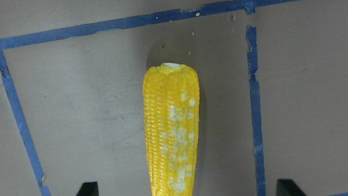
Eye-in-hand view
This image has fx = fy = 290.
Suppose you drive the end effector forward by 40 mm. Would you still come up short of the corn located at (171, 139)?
Yes
